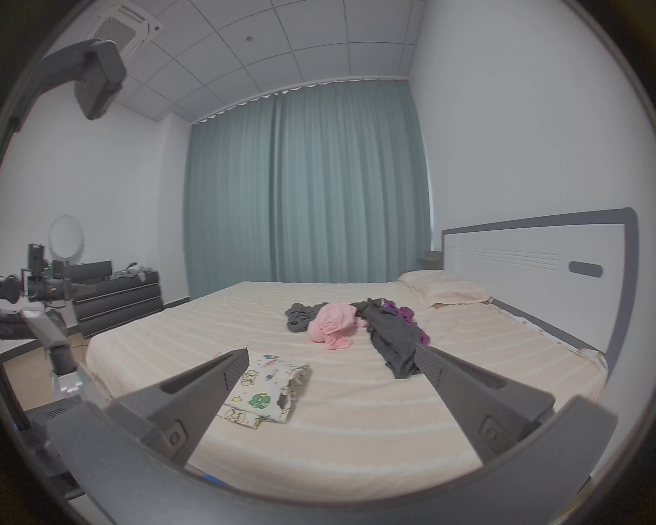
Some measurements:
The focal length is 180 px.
* **lens-to-spot at pixel (285, 299) distance (millimeters):** 1129
* **the spot at pixel (174, 330) distance to camera (millimeters):** 626
* **the spot at pixel (228, 346)/the spot at pixel (252, 270) closer to camera:** spot at pixel (228, 346)
* **the spot at pixel (412, 363) depth estimate (millimeters):** 394
* **nearest to cam (the spot at pixel (441, 132)|the spot at pixel (185, 177)):** spot at pixel (441, 132)
* **measured distance the spot at pixel (285, 299) to the spot at pixel (252, 270) (millimeters):** 1158
